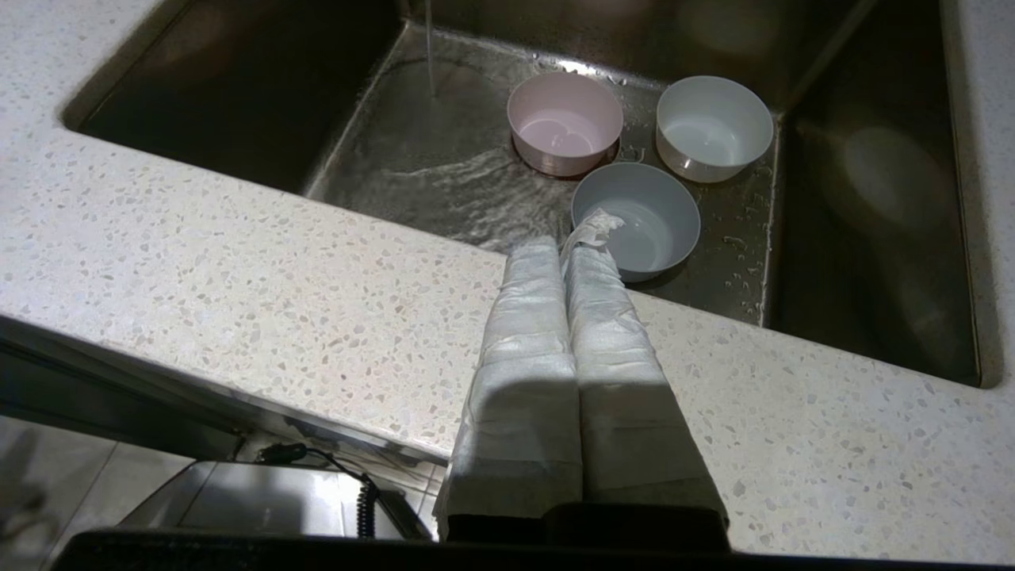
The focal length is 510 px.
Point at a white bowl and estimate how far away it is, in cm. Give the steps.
Pixel: (713, 126)
Edge pixels: (714, 76), (714, 182)
Span in the image = 182 - 76 = 106 px
Physical span ≈ 11.6 cm
Distance from the camera = focal length · physical span / span in the image = 510 · 11.6 / 106 = 55.8 cm
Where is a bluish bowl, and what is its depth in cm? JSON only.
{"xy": [636, 212], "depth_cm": 51.7}
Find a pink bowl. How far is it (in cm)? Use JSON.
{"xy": [564, 123], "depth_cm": 57.5}
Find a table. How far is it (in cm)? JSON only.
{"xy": [238, 261], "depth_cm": 24.3}
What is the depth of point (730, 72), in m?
0.562
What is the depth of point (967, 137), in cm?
30.8
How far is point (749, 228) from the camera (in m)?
0.520
